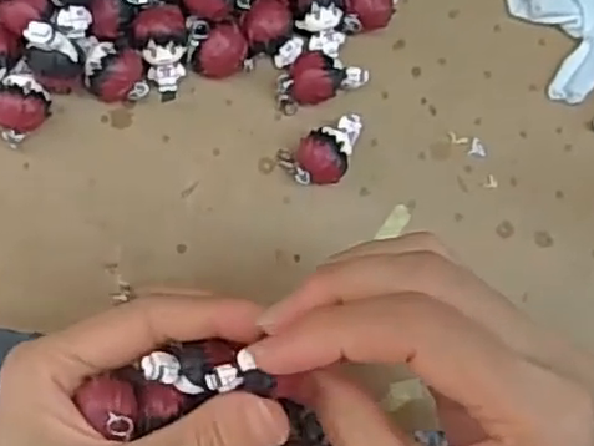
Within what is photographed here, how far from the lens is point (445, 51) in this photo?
331 mm

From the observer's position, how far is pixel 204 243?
11.60 inches

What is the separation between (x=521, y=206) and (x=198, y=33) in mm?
147

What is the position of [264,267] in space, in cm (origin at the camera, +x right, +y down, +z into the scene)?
(-1.3, 1.7, 29.8)

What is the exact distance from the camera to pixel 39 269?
0.28 meters

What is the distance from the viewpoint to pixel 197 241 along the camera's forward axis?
294 millimetres

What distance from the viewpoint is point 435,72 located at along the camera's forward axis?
32.8cm

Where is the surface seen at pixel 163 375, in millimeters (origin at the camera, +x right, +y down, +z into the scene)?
(-40, 45, 230)

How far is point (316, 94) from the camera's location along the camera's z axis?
29.8 cm

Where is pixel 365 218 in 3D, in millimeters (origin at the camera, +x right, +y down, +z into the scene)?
(25, -1, 314)

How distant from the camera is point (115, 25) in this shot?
0.28 meters

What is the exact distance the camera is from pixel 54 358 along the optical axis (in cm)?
22.9

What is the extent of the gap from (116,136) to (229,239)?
0.187 ft

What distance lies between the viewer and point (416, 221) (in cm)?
32.0

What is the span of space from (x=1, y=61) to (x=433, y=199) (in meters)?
0.17
